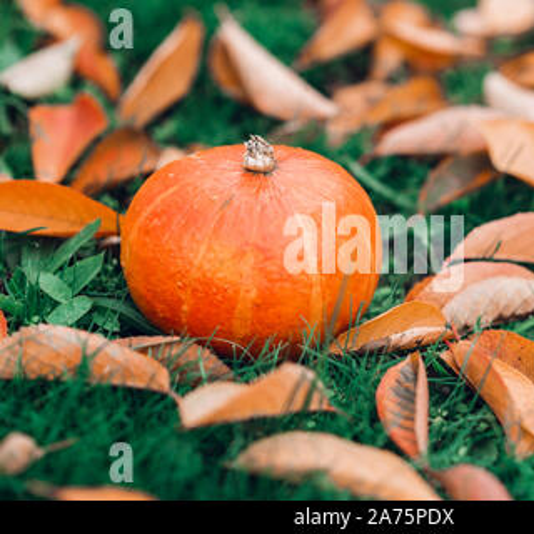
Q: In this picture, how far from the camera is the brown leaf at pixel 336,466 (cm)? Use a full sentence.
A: From the viewpoint of this photo, the brown leaf at pixel 336,466 is 50.4 centimetres away.
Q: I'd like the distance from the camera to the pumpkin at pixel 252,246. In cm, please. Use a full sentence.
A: The scene depth at the pumpkin at pixel 252,246 is 56.1 centimetres.
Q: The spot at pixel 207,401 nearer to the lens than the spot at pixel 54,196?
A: yes
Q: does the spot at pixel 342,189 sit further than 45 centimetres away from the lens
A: yes
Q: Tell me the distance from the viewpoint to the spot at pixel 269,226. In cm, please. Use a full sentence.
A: The spot at pixel 269,226 has a depth from the camera of 56.4 centimetres.
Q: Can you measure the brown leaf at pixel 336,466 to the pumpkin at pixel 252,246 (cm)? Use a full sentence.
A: distance from the brown leaf at pixel 336,466 to the pumpkin at pixel 252,246 is roughly 12.6 centimetres
